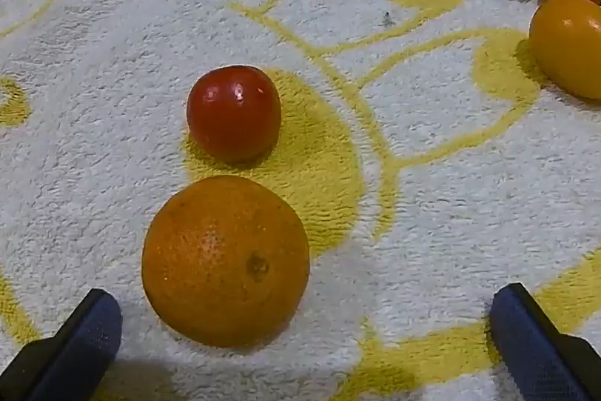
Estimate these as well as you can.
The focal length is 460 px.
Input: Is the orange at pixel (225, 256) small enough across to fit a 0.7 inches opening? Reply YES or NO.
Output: NO
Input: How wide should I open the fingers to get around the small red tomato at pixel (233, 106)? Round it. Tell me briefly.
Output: 1 inch
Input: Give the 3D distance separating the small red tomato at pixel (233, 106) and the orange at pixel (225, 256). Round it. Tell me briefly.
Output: About 2 inches.
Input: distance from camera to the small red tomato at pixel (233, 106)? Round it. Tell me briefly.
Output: Depth: 5 inches.
